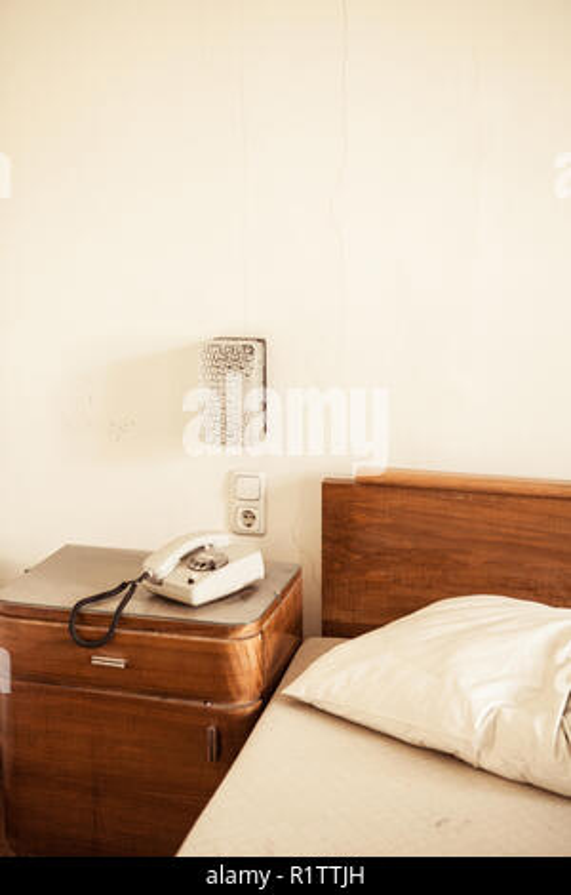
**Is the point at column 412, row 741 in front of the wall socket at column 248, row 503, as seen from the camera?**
Yes

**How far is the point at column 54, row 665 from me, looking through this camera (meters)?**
Estimated at 2.665 m.

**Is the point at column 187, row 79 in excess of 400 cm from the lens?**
No

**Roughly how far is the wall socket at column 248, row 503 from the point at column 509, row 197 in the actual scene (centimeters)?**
approx 95.0 cm

